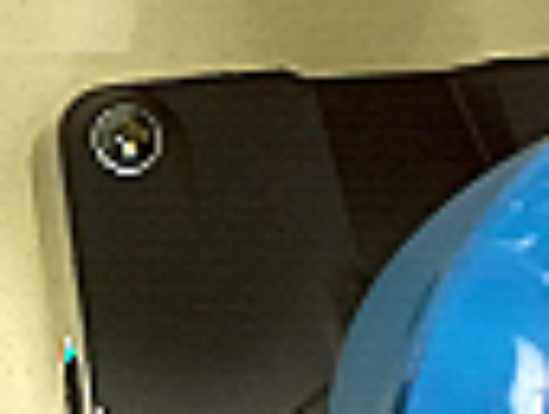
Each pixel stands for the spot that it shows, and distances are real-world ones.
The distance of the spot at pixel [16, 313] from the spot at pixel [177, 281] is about 35.1 cm.
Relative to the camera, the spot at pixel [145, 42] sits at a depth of 79.6 cm.
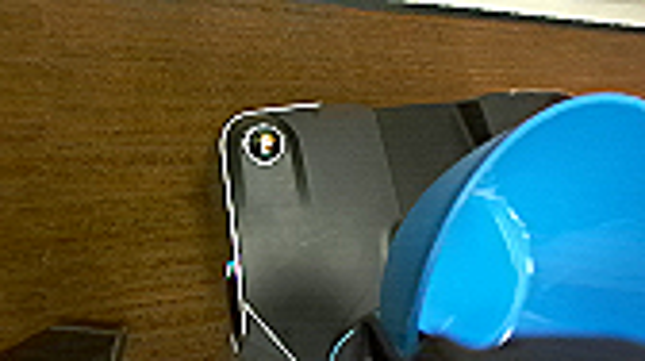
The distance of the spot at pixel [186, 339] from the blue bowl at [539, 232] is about 53.2 cm.
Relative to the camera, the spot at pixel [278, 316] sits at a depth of 41.6 cm.
